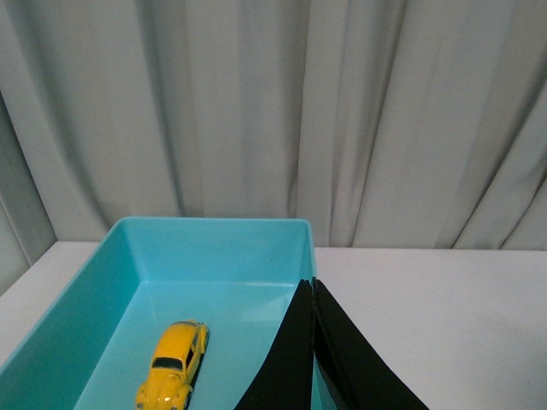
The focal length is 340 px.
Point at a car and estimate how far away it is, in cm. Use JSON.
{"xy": [167, 389], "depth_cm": 30.3}
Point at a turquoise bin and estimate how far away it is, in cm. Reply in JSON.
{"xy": [226, 273], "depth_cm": 45.6}
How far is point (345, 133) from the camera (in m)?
0.435
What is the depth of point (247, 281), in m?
0.462
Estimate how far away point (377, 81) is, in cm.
41.4
